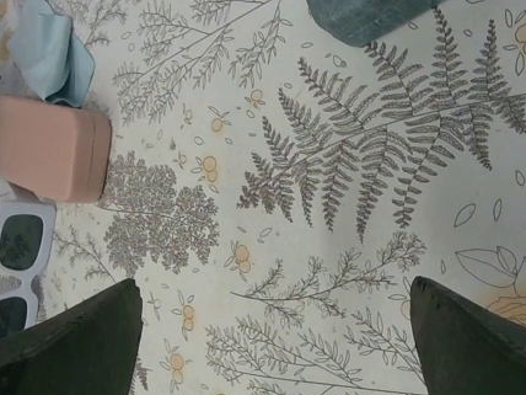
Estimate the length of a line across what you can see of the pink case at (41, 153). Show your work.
Actual size: about 7.0 cm
Endpoints: (34, 191), (51, 105)
Size in the image = sqrt((51 - 34)^2 + (191 - 105)^2) = 88 px
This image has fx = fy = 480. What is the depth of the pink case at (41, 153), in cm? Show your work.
Depth = focal length * actual size / size in the image = 480 * 7.0 / 88 = 38.2 cm
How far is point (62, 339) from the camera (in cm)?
9.6
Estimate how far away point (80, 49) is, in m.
0.383
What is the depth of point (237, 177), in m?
0.284
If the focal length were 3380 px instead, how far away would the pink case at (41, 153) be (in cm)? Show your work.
Depth = focal length * actual size / size in the image = 3380 * 7.0 / 88 = 268.9 cm
